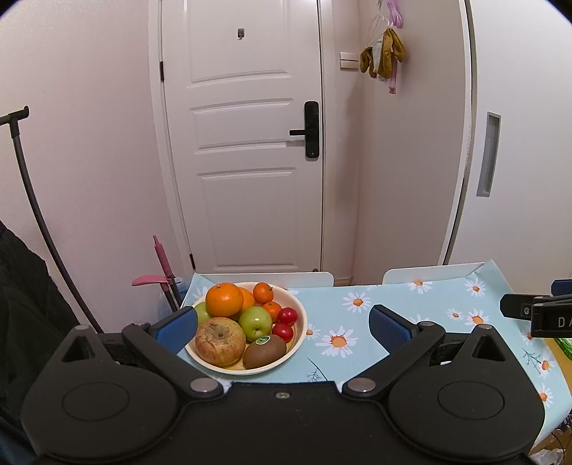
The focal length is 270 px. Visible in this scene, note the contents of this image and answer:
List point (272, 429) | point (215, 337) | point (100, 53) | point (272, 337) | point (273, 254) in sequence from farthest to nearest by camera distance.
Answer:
point (273, 254) > point (100, 53) > point (272, 337) > point (215, 337) > point (272, 429)

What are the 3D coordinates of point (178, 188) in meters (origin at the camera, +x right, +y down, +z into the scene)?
(-0.554, -0.313, 1.328)

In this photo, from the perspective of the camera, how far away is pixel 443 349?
8.3 cm

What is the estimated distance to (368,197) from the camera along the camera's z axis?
46.80 inches

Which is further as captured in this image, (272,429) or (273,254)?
(273,254)

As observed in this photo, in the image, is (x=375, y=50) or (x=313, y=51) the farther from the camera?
(x=313, y=51)

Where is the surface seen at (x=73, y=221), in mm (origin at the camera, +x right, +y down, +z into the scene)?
(-655, -80, 646)

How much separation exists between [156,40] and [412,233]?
55.92 inches

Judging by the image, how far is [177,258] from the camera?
4.820 feet

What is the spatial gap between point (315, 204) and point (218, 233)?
558 mm

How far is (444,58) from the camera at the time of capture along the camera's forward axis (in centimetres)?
40.8

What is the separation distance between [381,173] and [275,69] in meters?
0.679

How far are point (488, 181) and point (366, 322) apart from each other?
0.445 metres

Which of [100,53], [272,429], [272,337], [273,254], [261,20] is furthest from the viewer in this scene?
[273,254]

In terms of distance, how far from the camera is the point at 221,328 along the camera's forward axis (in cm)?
35.5

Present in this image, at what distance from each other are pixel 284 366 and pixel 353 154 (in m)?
1.121

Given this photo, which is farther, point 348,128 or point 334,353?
point 348,128

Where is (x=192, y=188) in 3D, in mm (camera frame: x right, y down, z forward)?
(-474, -309, 1331)

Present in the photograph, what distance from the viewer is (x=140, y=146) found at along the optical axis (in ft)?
3.400

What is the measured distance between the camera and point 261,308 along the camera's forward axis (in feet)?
1.323

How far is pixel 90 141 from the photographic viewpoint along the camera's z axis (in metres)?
0.690

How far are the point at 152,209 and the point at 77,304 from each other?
0.663 m

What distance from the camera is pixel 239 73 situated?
1046 millimetres
